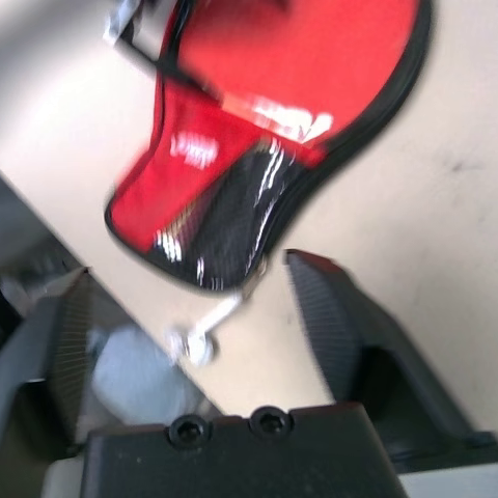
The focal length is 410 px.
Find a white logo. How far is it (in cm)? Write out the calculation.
Position in the image: (199, 149)
Edges: (171, 143), (216, 157)
Apparent span = sqrt((216 - 171)^2 + (157 - 143)^2) = 47 px
True span: about 3.8 cm
Distance from the camera = focal length * true span / apparent span = 410 * 3.8 / 47 = 33.1 cm
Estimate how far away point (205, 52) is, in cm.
32.2
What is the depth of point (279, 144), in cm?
30.2
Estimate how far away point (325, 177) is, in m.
0.294
